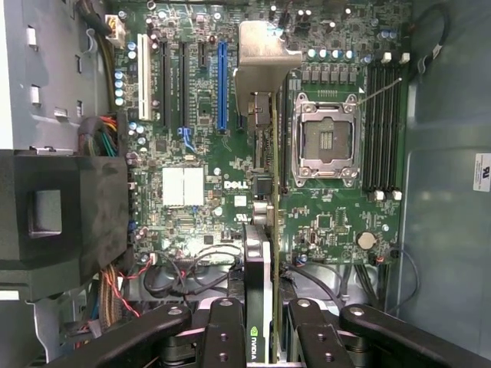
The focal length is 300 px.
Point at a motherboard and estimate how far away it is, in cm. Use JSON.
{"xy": [200, 157], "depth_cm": 33.4}
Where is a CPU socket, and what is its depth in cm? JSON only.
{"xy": [326, 129], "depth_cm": 33.4}
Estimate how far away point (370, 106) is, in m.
0.33
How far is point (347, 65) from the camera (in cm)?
32.9
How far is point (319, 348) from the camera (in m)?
0.08
